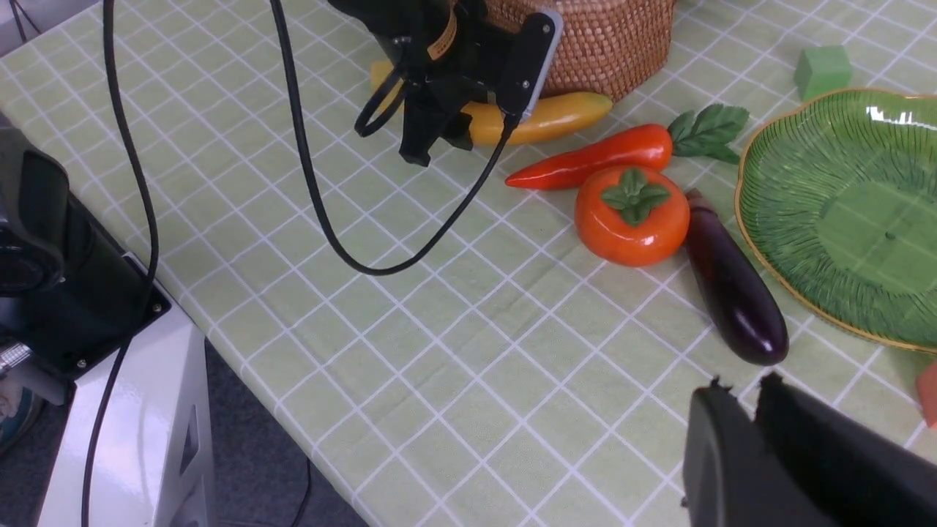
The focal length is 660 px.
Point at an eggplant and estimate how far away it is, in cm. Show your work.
Location: (732, 285)
Edges: (690, 209), (772, 364)
Span in pixels = sqrt((772 - 690)**2 + (364 - 209)**2) = 175 px
Real span ~ 13.7 cm
Depth = focal length * real span / span in pixels = 660 * 13.7 / 175 = 51.7 cm
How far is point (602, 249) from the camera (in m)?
0.51
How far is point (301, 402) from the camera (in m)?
0.51
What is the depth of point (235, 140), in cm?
67.8
